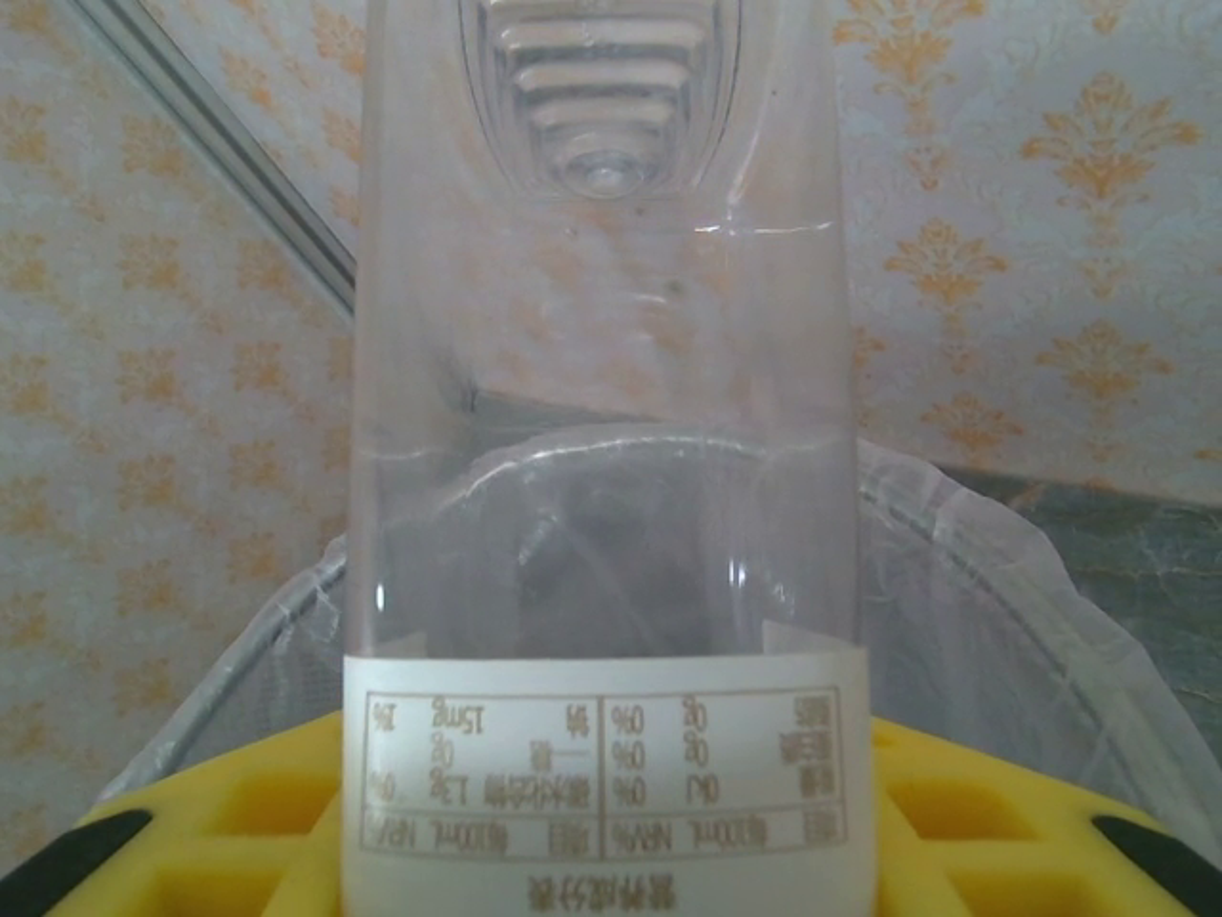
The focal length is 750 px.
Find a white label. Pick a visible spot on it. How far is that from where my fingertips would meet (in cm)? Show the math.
Where the fingertips would meet: at (621, 733), depth ≈ 9.3 cm
White label: at (694, 788), depth ≈ 5.1 cm
Ahead = object depth - fingertip depth = 5.1 - 9.3 = -4.2 cm
Right of the fingertips ≈ 0.5 cm
Down from the fingertips ≈ -1.2 cm
Straight-line distance = sqrt(ahead^2 + right^2 + down^2) = sqrt((-4.2)^2 + 0.5^2 + (-1.2)^2) = 4.4 cm
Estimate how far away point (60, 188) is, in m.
0.569
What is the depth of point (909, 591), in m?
0.179
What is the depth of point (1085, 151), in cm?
30.0
